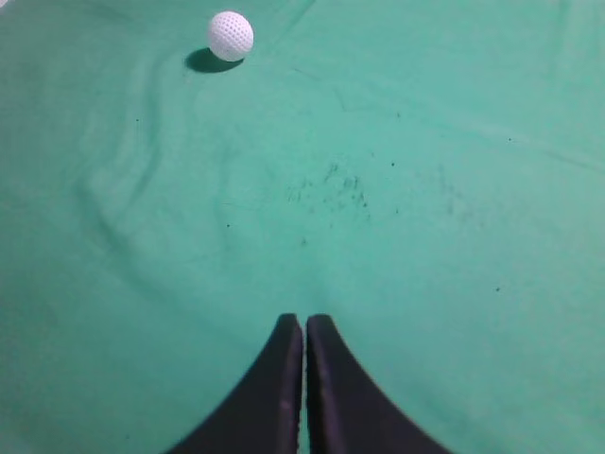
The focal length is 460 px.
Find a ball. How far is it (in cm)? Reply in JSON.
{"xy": [230, 30], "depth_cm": 39.7}
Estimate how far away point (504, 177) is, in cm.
33.4
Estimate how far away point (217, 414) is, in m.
0.07
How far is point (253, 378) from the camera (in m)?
0.08
